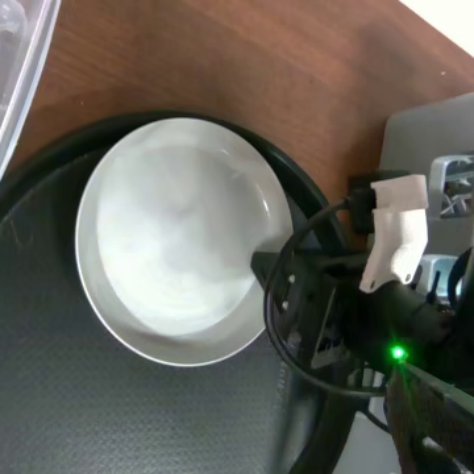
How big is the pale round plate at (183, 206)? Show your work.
Real span: about 18.7 cm
Edges: (144, 356), (213, 124)
Span in pixels = sqrt((213 - 144)^2 + (356 - 124)^2) = 242 px
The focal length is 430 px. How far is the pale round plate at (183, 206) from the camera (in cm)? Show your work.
Depth = focal length * real span / span in pixels = 430 * 18.7 / 242 = 33.2 cm
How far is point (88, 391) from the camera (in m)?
0.30
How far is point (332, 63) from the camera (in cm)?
44.0
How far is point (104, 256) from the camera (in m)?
0.31
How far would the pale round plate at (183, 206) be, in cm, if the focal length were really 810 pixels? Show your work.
Depth = focal length * real span / span in pixels = 810 * 18.7 / 242 = 62.6 cm
